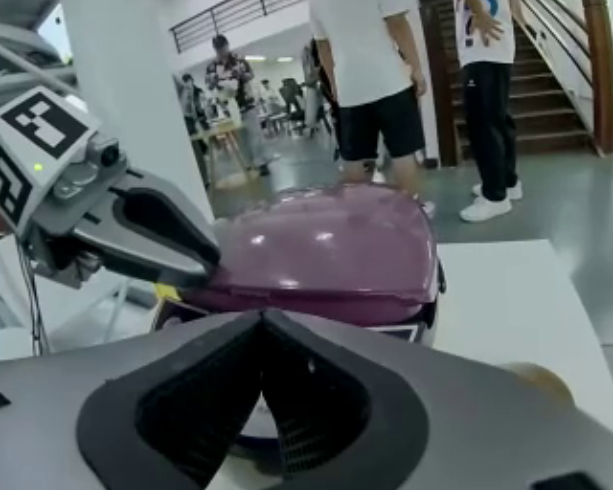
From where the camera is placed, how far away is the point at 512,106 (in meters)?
2.299

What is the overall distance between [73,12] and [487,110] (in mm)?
1899

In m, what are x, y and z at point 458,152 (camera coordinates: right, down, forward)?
(1.294, -0.717, 2.238)

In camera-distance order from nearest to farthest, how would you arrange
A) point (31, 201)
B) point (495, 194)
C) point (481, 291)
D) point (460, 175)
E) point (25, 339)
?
point (31, 201) → point (481, 291) → point (25, 339) → point (495, 194) → point (460, 175)

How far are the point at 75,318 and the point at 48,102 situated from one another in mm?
980

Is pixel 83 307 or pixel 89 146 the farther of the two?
pixel 83 307

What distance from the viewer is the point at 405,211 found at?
298mm

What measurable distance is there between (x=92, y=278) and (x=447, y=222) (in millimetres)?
1880

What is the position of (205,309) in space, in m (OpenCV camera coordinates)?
(-0.083, 0.057, 0.240)

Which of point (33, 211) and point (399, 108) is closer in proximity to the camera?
point (33, 211)

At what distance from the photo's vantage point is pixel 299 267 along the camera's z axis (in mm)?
231

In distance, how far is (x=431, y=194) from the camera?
2.031 m

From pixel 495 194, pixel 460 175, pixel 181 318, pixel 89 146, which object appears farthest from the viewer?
pixel 460 175

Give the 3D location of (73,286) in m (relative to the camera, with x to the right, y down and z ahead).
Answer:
(-0.209, 0.049, 0.221)

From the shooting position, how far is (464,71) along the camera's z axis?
51.74 inches

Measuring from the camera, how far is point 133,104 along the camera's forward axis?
72.8 centimetres

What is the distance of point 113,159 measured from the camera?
19.2 cm

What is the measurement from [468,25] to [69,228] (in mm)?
1775

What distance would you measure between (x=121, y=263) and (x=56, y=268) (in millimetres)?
59

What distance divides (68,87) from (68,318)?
803mm

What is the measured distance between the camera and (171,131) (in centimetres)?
86.2

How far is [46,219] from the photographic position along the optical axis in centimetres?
14.5

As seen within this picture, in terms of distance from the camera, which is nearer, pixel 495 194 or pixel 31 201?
pixel 31 201
